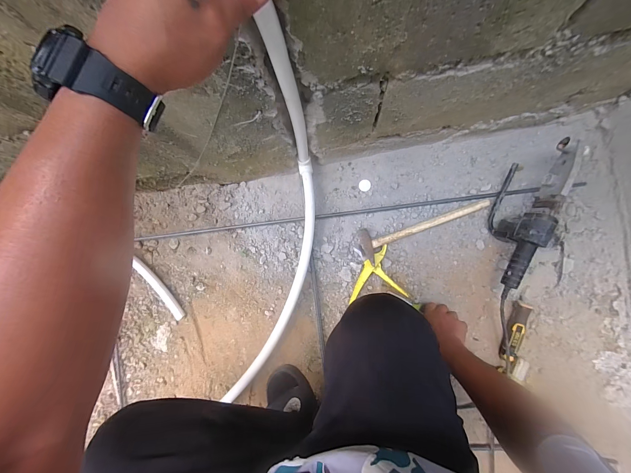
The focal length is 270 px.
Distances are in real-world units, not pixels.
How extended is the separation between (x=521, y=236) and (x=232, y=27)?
63.1cm

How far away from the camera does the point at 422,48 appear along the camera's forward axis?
0.36 m

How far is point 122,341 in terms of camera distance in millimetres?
788

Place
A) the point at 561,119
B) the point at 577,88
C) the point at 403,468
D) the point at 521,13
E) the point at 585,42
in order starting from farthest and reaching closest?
the point at 561,119
the point at 577,88
the point at 585,42
the point at 521,13
the point at 403,468

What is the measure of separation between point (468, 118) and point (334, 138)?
291 millimetres

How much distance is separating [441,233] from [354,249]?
0.738ft

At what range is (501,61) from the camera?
404 mm

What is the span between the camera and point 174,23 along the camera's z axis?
16.8 centimetres

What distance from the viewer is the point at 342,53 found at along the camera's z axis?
353mm

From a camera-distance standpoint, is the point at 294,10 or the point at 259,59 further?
the point at 259,59

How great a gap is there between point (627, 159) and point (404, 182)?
44.1 cm

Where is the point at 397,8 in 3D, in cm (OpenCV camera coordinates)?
(9.0, -25.3, 29.7)

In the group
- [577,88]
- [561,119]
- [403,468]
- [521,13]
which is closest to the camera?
[403,468]

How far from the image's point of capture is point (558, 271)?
59.8 cm

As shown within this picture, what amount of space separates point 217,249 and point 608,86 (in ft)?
3.10

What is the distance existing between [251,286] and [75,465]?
0.58m

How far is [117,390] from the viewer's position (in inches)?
31.22

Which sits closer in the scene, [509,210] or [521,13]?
[521,13]

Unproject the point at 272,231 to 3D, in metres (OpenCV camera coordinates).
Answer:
(-0.121, -0.015, 0.747)

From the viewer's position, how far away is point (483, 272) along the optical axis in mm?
665

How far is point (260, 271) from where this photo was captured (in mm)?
752

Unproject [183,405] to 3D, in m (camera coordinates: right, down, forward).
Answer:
(-0.216, 0.277, 0.438)
